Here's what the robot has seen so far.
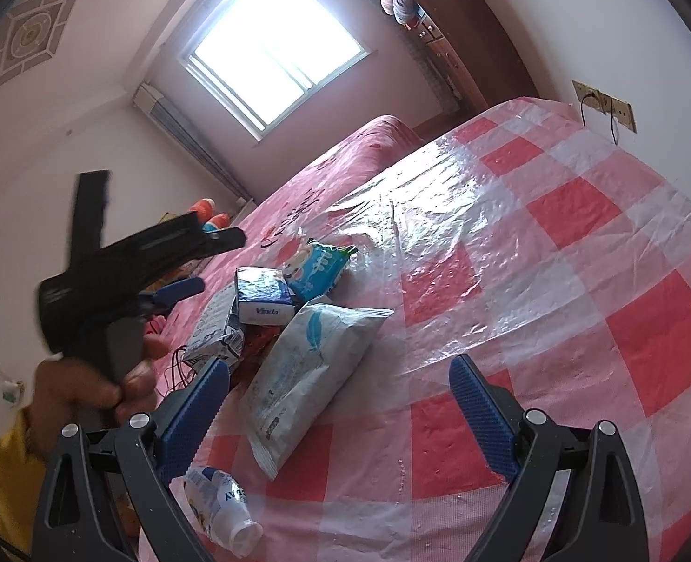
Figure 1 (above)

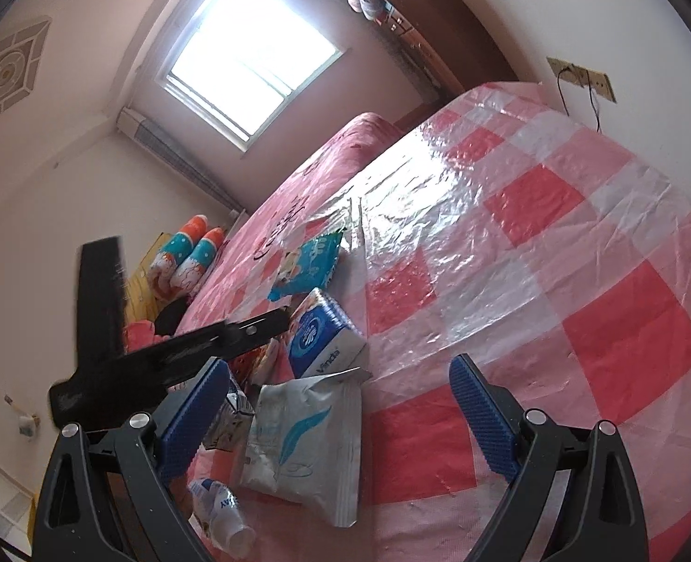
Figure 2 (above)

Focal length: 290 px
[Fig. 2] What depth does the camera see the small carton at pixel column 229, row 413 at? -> 20.0 centimeters, roughly.
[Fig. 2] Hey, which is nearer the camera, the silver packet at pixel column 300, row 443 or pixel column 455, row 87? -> The silver packet at pixel column 300, row 443.
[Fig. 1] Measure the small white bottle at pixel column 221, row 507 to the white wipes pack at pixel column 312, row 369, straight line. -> Around 12.7 centimeters.
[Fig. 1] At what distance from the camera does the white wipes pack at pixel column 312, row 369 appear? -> Close to 18.5 centimeters.
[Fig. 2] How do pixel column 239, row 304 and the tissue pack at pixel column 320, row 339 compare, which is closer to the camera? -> The tissue pack at pixel column 320, row 339.
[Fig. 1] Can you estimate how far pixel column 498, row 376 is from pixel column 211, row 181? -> About 337.3 centimeters, straight-line.
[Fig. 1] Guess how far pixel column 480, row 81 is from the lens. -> Close to 103.3 centimeters.
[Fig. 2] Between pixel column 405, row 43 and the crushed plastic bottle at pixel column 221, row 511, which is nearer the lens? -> Going with the crushed plastic bottle at pixel column 221, row 511.
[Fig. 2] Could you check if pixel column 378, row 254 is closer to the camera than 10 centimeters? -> No
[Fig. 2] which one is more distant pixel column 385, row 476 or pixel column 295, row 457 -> Pixel column 295, row 457 is the more distant one.
